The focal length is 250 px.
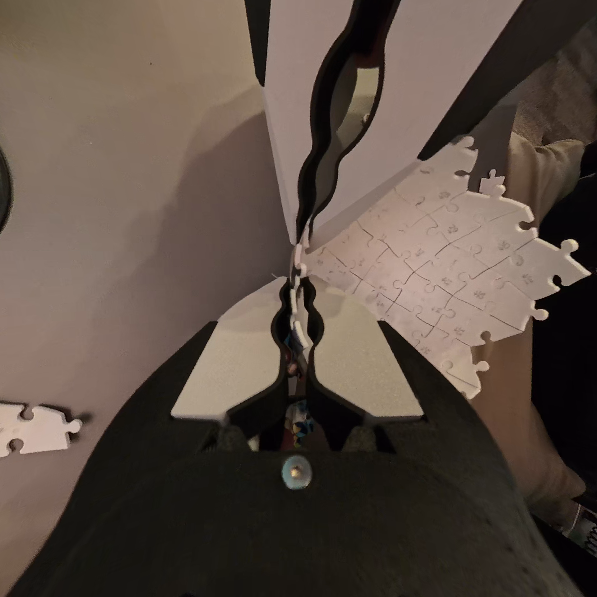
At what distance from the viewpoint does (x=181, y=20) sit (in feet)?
0.445

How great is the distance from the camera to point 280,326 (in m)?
0.098

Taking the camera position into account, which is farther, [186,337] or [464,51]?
[186,337]

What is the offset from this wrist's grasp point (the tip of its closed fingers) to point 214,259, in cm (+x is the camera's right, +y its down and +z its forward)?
(-4.9, -1.2, 0.2)

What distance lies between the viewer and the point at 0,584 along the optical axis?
0.112m

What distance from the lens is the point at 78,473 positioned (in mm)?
122

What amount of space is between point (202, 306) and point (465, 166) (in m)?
0.156

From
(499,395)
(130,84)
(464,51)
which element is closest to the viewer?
(464,51)

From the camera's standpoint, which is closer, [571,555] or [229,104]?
[229,104]

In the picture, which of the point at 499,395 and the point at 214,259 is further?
the point at 499,395

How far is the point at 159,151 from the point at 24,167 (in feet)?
0.188

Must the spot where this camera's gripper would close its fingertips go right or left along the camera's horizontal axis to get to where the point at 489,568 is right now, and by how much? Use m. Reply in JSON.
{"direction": "right", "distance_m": 0.029}

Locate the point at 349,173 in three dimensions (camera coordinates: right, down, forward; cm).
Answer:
(1.8, -4.4, 8.9)

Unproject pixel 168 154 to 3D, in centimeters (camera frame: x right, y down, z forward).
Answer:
(-7.0, -7.7, 13.5)

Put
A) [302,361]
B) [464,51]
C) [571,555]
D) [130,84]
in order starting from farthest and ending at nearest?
[571,555]
[130,84]
[302,361]
[464,51]

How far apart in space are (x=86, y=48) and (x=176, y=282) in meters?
0.118

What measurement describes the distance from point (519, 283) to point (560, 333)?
0.170 m

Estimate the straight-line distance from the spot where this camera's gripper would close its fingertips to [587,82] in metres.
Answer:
2.720

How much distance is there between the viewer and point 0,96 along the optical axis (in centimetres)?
11.0

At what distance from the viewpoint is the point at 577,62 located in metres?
1.547

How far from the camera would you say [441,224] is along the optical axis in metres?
0.141

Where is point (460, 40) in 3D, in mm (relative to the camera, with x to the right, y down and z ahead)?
(39, -62, 60)

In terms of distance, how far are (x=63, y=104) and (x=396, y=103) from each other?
151 mm

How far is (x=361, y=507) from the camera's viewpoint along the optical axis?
45 millimetres

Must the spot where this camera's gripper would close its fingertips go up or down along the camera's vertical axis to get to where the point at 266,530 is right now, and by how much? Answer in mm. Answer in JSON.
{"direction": "down", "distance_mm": 49}

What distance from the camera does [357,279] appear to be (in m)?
0.161

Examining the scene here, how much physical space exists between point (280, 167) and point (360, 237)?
0.069 meters
